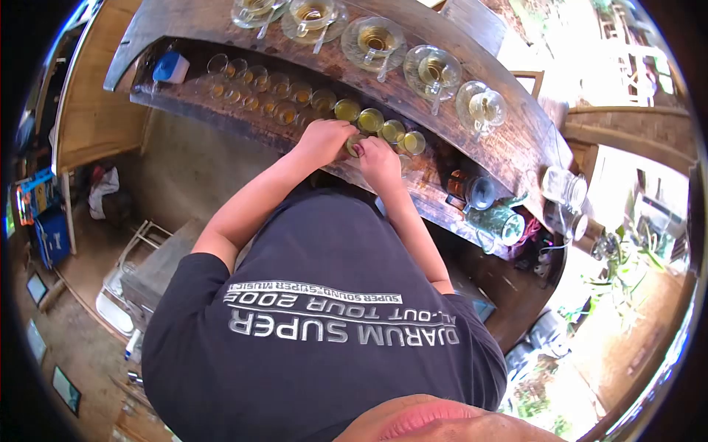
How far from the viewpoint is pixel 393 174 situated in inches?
18.83

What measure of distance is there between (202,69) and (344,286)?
2.296 ft

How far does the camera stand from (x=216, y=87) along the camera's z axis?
1.556ft

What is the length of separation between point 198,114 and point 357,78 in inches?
18.56

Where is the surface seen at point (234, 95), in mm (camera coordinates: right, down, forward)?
(-345, -345, 502)

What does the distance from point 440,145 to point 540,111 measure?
1.836 feet

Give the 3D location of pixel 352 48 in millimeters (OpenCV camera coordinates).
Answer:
(-12, -360, 384)

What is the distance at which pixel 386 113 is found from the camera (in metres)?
0.58

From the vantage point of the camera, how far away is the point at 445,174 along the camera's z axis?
2.239 ft

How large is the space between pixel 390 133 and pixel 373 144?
0.18m

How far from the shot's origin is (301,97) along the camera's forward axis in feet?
1.79

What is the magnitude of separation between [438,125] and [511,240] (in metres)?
0.40

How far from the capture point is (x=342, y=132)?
46.1 centimetres

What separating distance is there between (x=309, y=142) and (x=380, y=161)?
0.15 meters

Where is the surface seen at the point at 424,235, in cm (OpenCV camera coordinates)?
(14.7, 3.7, 48.9)

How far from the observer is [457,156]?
0.67m

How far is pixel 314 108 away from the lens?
521 millimetres

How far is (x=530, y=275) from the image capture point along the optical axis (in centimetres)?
92.7
